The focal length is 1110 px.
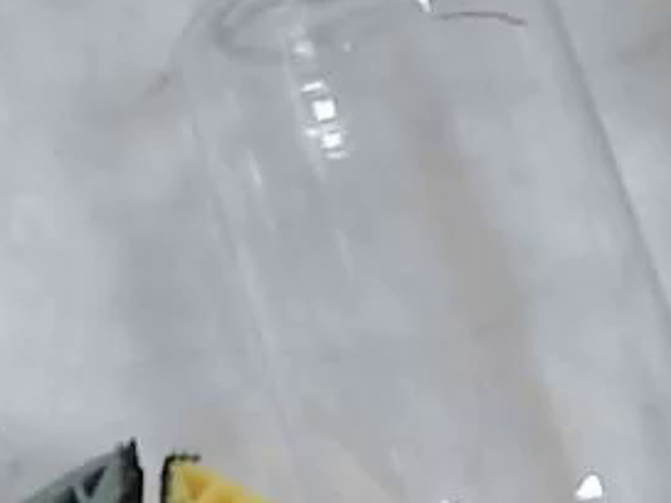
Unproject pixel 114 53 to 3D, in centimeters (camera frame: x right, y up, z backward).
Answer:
(-3.2, 2.8, -15.9)

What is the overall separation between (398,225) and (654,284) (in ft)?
0.112

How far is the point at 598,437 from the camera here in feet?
0.481

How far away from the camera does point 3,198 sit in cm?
15.4

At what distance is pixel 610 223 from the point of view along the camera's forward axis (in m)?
0.152

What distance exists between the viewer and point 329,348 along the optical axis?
0.490ft

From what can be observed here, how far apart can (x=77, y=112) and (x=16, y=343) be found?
0.034 metres

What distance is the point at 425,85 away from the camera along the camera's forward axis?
0.513 feet

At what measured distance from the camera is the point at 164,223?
0.153 m

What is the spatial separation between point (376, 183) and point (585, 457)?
4.5 cm

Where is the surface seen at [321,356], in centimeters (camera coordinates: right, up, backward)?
(-0.2, -1.4, -14.9)

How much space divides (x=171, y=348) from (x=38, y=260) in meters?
0.023

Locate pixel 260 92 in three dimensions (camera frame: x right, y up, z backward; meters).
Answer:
(-0.011, 0.022, -0.157)

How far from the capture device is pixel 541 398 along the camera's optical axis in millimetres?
148

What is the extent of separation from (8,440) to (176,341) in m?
0.027

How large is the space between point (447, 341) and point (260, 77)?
45 mm

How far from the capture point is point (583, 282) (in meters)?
0.151

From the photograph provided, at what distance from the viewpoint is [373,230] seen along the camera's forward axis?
0.499 ft
